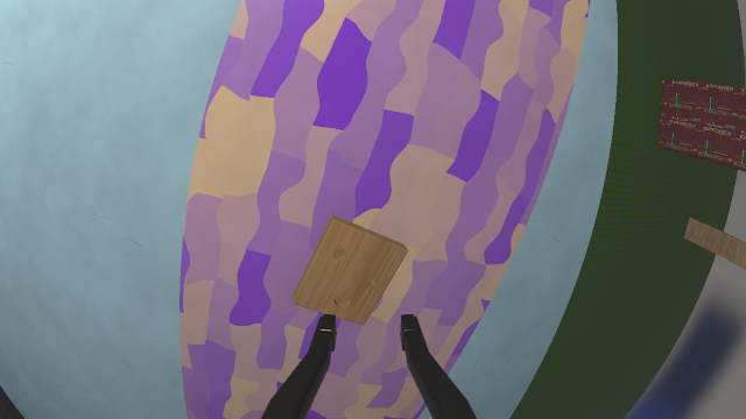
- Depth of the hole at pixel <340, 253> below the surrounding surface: 3 millimetres
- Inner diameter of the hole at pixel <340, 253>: 7 millimetres
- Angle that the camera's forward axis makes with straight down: 21°
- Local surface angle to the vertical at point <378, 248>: 90°
